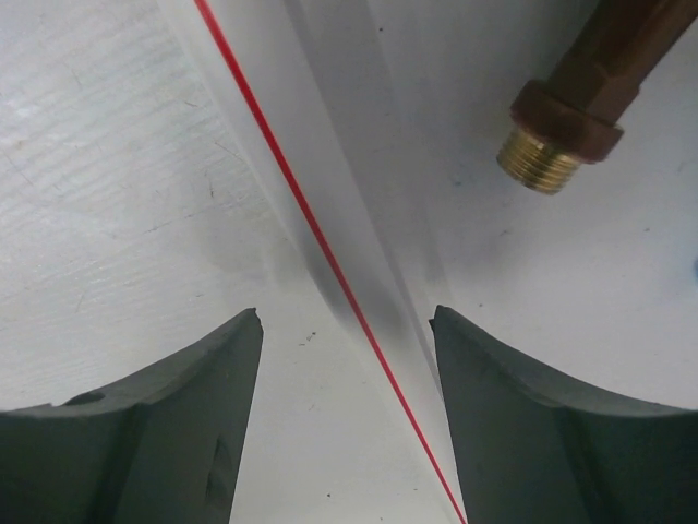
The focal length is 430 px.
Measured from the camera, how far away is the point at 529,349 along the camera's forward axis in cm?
19.2

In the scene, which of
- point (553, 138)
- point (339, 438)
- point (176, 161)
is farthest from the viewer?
point (339, 438)

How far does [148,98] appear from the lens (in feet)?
0.390

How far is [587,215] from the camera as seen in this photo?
0.146 metres

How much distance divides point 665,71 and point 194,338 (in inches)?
7.45

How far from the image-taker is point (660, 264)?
0.527 ft

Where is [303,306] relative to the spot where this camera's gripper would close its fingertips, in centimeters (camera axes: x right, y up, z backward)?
(-1.7, 0.2, -2.3)

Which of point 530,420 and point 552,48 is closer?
point 530,420

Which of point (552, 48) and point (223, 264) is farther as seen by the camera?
point (223, 264)

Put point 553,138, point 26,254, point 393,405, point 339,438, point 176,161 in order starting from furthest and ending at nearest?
point 339,438 > point 393,405 > point 26,254 > point 176,161 > point 553,138

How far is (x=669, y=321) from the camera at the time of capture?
18.1cm

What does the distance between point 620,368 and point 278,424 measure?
0.574ft

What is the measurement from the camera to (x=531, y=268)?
0.161 meters

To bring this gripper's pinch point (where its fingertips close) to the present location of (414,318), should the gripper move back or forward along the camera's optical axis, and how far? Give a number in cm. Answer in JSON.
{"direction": "forward", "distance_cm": 2.8}

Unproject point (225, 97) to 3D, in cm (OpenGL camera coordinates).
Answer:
(-3.5, 4.8, -11.9)

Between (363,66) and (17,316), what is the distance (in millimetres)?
171

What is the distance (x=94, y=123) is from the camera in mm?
123

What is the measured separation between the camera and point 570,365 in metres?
0.200

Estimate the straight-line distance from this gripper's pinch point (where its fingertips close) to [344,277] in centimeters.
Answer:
1.9

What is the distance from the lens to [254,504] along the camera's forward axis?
0.303m

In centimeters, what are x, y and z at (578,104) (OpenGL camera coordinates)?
(5.4, 3.8, -9.9)

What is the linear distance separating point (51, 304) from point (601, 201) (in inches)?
8.29

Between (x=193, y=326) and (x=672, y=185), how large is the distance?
185 mm

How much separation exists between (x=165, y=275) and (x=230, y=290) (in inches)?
0.98

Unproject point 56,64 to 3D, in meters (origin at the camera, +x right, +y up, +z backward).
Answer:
(-0.079, 0.054, -0.113)

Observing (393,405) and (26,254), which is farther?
(393,405)

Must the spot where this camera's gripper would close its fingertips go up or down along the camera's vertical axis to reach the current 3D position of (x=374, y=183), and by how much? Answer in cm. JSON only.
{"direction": "up", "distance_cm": 4.5}
